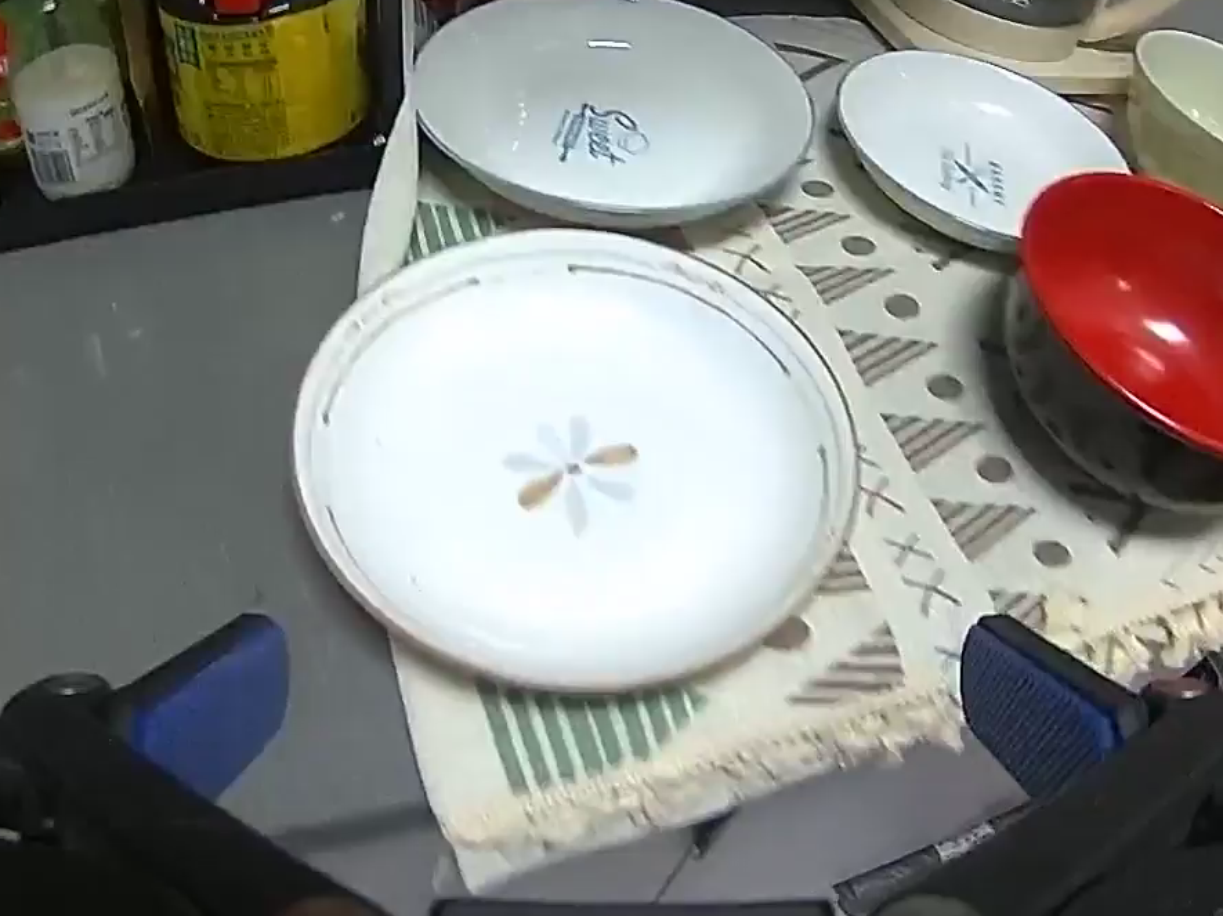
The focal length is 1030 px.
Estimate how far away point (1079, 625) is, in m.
0.361
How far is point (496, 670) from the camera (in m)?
0.294
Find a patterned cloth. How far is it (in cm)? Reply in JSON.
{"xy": [973, 520], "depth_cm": 38.5}
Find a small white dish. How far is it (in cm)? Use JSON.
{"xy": [958, 140], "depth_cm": 55.2}
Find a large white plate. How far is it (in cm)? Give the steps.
Pixel: (574, 463)
Endpoints: (295, 444), (856, 477)
Span in the image = √((856 − 295)² + (477 − 444)²) = 562 px
Physical span ≈ 19.5 cm
Depth = focal length × physical span ÷ span in the image = 1030 × 19.5 ÷ 562 = 35.7 cm
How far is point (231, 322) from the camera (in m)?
0.413
